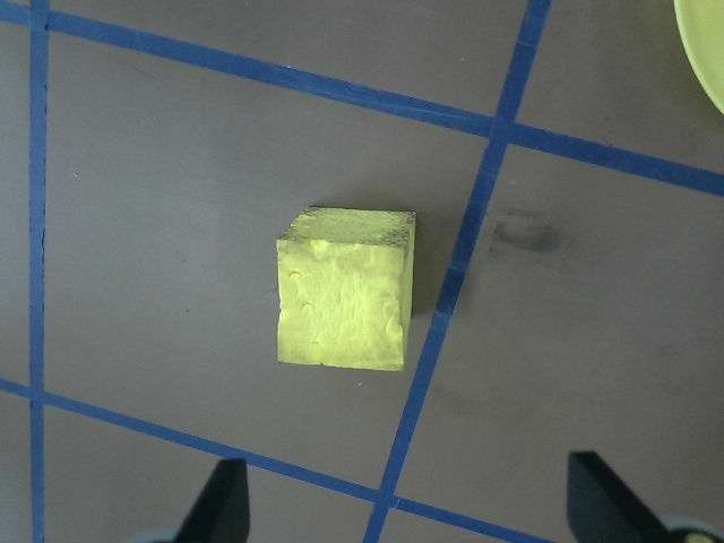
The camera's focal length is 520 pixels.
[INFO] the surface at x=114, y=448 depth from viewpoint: 0.357 m.
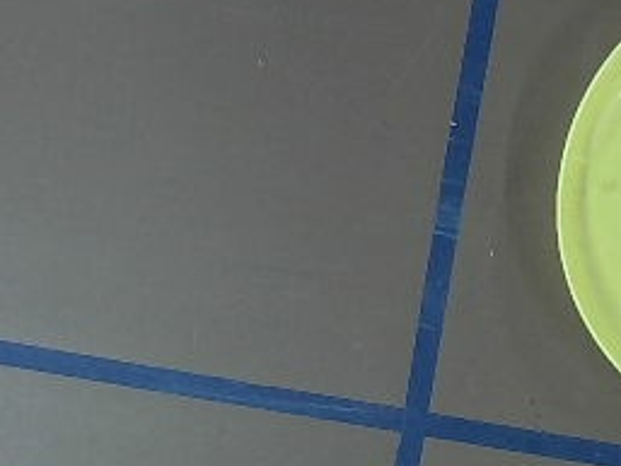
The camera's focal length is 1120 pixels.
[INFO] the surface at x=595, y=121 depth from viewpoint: 0.425 m.
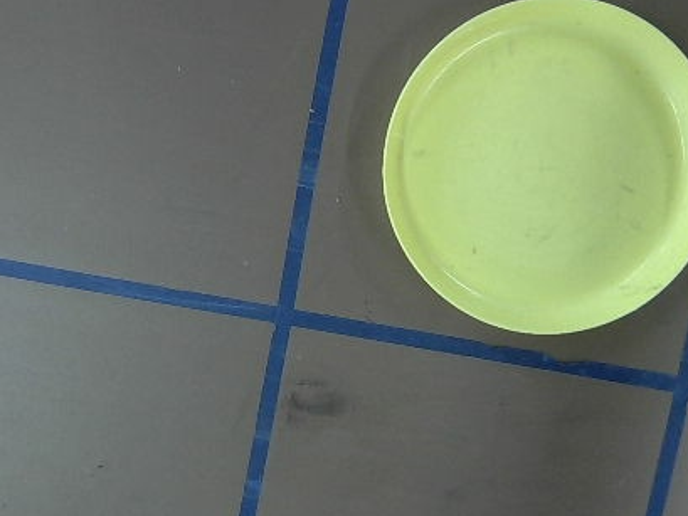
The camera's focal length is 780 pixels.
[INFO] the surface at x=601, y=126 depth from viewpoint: 0.448 m.
